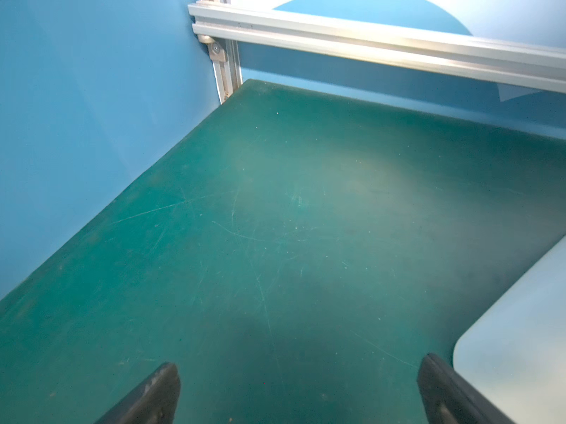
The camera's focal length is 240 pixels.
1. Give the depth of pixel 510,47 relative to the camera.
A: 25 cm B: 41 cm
A
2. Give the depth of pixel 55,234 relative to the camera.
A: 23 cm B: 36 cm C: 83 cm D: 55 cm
A
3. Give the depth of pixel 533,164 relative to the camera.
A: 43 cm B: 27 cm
B
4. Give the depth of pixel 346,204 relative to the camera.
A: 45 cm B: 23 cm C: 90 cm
B
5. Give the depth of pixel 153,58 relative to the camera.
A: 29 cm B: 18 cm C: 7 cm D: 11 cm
A
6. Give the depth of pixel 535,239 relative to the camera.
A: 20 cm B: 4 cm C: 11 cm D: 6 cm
A
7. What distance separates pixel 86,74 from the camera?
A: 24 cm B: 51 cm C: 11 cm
A
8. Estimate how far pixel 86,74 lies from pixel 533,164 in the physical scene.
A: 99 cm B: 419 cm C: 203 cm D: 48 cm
D
